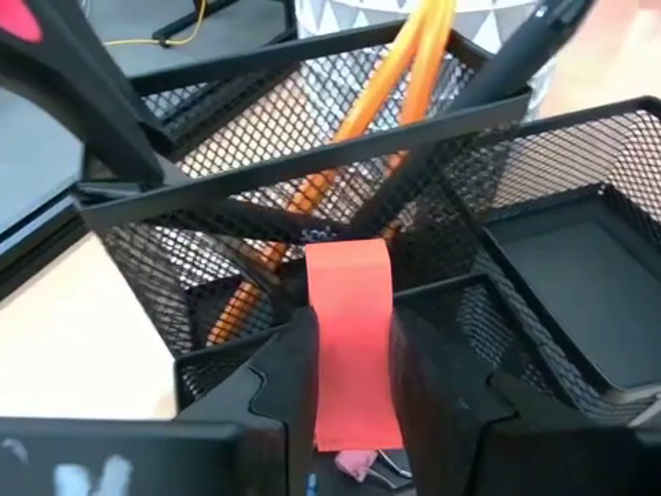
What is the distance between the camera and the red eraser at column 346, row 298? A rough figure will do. 10 cm
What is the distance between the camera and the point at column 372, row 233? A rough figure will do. 14 cm
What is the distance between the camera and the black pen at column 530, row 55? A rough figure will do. 10 cm
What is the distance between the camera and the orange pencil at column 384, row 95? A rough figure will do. 13 cm
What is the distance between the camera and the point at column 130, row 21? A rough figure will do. 260 cm
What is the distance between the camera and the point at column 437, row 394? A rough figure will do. 7 cm
